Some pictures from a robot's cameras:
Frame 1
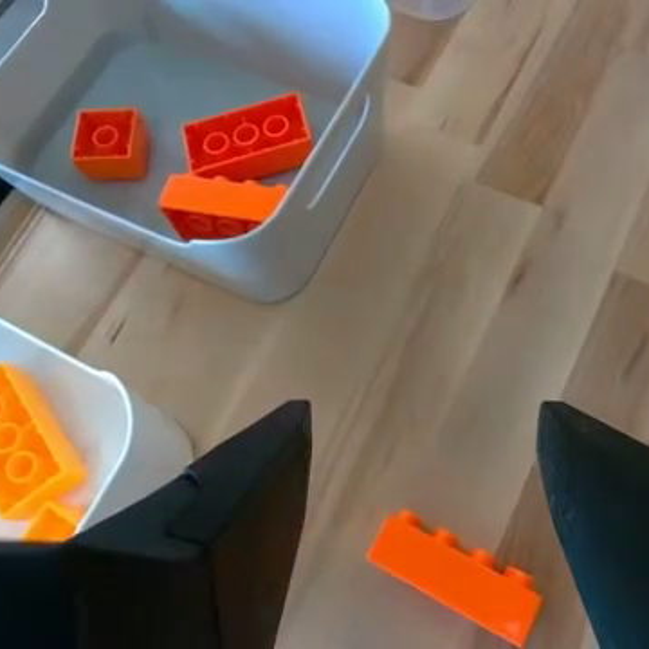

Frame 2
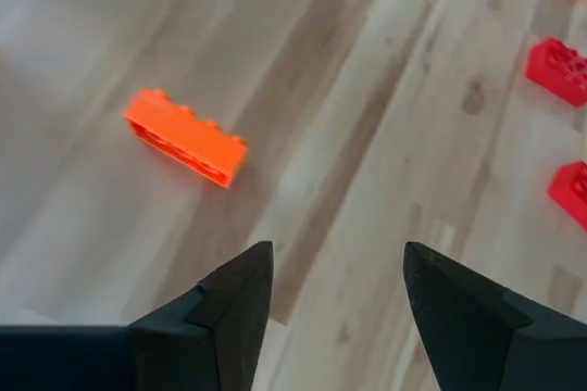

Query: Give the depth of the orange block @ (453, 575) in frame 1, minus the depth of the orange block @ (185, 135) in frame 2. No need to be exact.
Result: 3 cm
